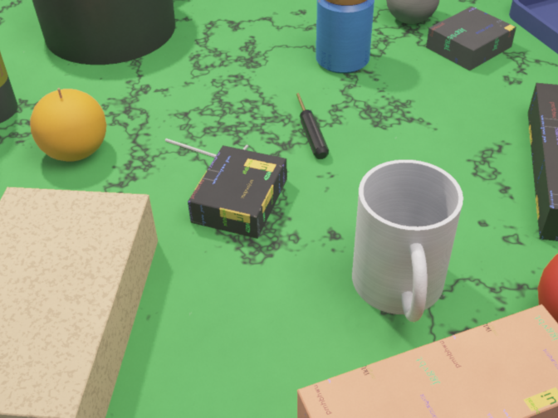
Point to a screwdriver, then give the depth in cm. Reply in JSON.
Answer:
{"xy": [313, 132], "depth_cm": 72.7}

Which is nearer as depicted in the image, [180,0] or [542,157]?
[542,157]

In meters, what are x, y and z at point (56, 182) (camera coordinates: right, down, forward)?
(-0.218, -0.027, 0.703)

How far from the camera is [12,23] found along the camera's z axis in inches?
36.40

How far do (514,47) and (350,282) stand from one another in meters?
0.426

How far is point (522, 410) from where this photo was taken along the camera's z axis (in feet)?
1.349

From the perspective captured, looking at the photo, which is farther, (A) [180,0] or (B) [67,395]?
(A) [180,0]

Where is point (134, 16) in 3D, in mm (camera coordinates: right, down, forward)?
(-166, -222, 821)

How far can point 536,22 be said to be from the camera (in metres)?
0.867

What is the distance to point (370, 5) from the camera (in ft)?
2.548

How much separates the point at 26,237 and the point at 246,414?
0.223 m

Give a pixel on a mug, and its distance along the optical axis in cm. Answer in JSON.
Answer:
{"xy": [402, 245], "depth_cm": 52.4}

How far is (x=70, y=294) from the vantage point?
52.6cm

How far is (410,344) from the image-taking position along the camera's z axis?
1.832 ft

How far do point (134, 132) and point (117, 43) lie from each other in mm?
141

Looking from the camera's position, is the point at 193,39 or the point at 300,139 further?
the point at 193,39

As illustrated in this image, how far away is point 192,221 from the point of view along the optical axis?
0.655m

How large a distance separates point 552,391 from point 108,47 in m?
0.624

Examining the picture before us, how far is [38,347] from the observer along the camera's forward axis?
1.617ft
